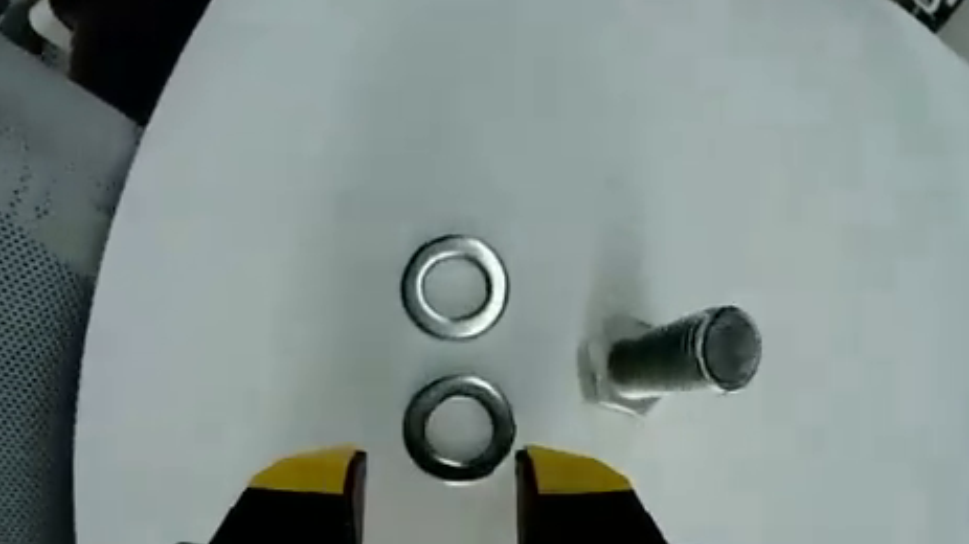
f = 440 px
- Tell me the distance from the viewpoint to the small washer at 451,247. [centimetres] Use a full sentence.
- The small washer at 451,247 appears at a camera distance of 15.4 cm.
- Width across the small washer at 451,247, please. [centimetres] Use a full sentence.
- The breadth of the small washer at 451,247 is about 3.6 cm.
